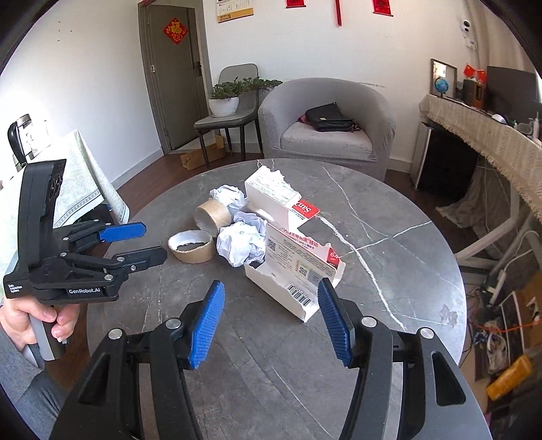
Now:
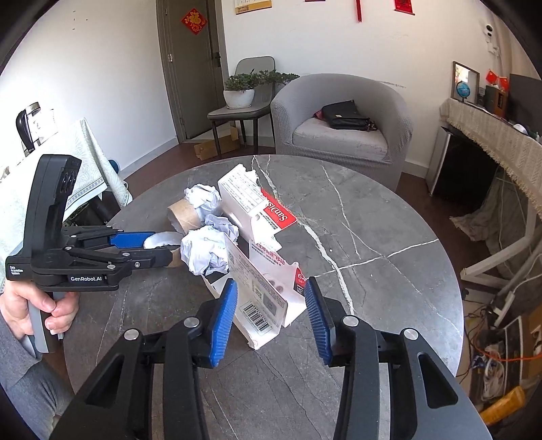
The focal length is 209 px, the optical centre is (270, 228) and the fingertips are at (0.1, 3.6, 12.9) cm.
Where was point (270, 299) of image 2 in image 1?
[317, 272]
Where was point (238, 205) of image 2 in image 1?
[272, 200]
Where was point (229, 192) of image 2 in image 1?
[259, 190]
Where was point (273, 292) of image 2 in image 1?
[322, 265]
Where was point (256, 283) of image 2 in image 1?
[302, 262]
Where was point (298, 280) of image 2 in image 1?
[330, 259]
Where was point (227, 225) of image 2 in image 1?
[258, 220]
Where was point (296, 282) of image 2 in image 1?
[328, 261]
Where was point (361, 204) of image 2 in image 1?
[364, 197]
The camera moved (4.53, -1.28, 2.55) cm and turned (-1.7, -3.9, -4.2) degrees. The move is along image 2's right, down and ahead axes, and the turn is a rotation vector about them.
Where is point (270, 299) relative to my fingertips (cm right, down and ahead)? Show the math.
In image 1: (317, 272)
Lens distortion: small
Without the rotation = (317, 272) rotated by (1.7, 3.9, 4.2) degrees = (329, 270)
Parallax in x = 329 − 270 = 59 px
Pixels from centre = 329 − 270 = 59 px
Depth = (focal length × move right − pixels from centre × move ahead) / parallax = (209 × 4.53 − 59 × 2.55) / 59 = (946.77 − 150.45) / 59 = 796.32 / 59 = 13.5 cm
Right of the camera ≈ 0.0 cm
Down from the camera ≈ 4.8 cm
Offset = (right, down, depth) − fingertips = (0.0, 4.8, 13.5) − (0.1, 3.6, 12.9) = (-0.1, 1.2, 0.6) cm
Between the fingers? maybe
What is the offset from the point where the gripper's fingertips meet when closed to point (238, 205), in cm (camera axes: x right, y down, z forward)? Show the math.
In image 1: (272, 200)
Lens distortion: small
Without the rotation = (272, 200) rotated by (1.7, 3.9, 4.2) degrees = (289, 194)
Parallax in x = 289 − 238 = 51 px
Pixels from centre = 289 − 270 = 19 px
Depth = (focal length × move right − pixels from centre × move ahead) / parallax = (209 × 4.53 − 19 × 2.55) / 51 = (946.77 − 48.45) / 51 = 898.32 / 51 = 17.6 cm
Right of the camera = (x − centre x) × depth / focal length = (238 − 270) × 17.6 / 209 = -2.7 cm
Down from the camera = (y − centre y) × depth / focal length = (205 − 228) × 17.6 / 209 = -1.9 cm
Offset = (right, down, depth) − fingertips = (-2.7, -1.9, 17.6) − (0.1, 3.6, 12.9) = (-2.8, -5.5, 4.7) cm
Between the fingers? no
